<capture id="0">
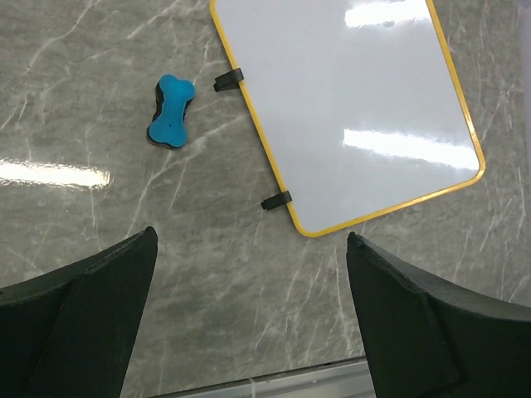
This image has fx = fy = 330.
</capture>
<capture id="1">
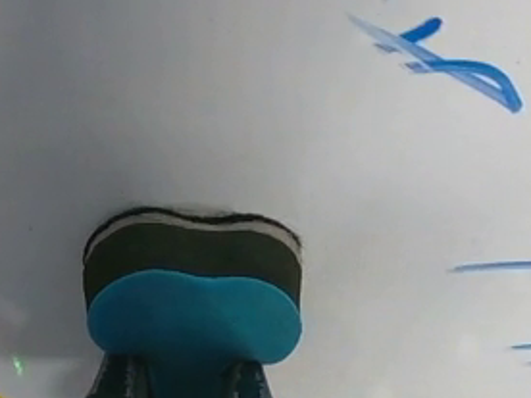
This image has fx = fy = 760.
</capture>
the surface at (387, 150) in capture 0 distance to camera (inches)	13.8
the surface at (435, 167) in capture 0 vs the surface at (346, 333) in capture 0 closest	surface at (435, 167) in capture 0
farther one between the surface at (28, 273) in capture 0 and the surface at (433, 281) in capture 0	surface at (28, 273) in capture 0
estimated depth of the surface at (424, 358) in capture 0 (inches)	3.2
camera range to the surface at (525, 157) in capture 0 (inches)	26.7
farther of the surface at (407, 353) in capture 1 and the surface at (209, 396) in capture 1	surface at (407, 353) in capture 1
